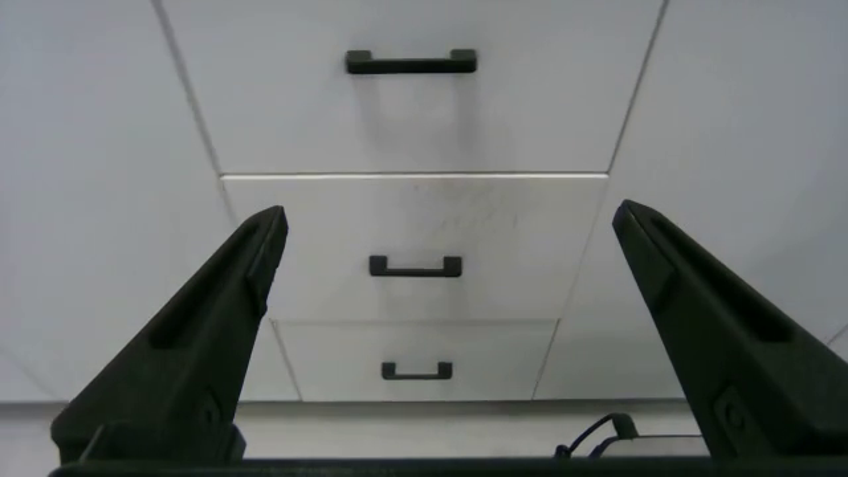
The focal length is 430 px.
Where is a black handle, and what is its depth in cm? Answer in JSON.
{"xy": [460, 64], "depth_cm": 33.7}
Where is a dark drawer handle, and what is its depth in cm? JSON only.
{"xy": [443, 375], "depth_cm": 62.7}
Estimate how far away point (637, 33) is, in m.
0.342
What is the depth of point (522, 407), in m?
0.781
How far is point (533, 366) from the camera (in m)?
0.636
